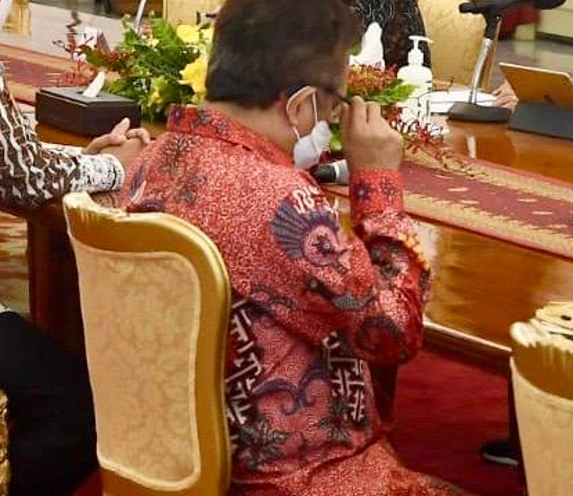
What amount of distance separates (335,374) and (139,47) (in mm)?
3042

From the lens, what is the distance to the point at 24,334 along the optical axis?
722 centimetres

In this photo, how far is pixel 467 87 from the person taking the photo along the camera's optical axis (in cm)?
1018

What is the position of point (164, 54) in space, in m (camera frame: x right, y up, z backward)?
(-0.24, 0.38, -8.42)

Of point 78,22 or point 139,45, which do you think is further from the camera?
point 78,22

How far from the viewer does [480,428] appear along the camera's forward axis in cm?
966

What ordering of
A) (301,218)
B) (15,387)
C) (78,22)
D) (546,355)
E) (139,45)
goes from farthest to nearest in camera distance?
1. (78,22)
2. (139,45)
3. (15,387)
4. (301,218)
5. (546,355)

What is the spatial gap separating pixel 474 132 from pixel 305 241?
363 cm

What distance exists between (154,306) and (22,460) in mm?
1786

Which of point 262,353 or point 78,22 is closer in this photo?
point 262,353

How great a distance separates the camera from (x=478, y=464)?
360 inches

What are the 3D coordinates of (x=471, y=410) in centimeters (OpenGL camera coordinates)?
(43, -38, -994)

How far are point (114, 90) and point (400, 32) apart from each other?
1.73 metres

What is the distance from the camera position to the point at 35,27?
12.1 m

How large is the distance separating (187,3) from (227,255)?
7.56m

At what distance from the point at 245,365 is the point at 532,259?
51.4 inches

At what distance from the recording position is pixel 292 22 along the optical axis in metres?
5.59

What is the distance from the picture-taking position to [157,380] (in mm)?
5463

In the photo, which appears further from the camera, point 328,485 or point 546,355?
point 328,485

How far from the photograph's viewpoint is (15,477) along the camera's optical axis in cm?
716

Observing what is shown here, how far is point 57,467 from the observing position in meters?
7.18

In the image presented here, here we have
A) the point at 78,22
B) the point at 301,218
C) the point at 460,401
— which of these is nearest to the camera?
the point at 301,218

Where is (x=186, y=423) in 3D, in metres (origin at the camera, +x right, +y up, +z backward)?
(-0.13, -0.22, -5.42)
